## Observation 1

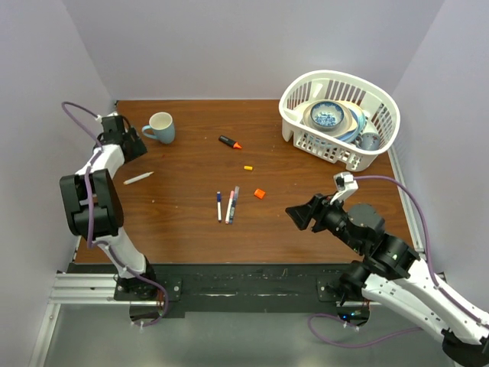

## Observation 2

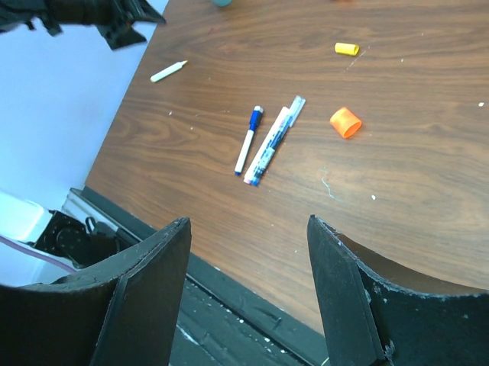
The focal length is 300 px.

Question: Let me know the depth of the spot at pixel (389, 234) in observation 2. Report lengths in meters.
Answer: 0.315 m

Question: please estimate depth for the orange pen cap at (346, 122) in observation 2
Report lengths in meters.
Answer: 0.364 m

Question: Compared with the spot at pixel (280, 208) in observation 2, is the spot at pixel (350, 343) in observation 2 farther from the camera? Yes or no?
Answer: no

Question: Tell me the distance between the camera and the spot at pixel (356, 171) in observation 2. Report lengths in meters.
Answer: 0.355 m

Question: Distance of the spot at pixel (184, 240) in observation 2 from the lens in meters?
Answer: 0.135 m

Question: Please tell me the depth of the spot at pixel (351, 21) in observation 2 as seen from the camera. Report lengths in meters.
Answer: 0.423 m

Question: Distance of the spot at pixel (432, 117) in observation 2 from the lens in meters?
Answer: 0.324 m

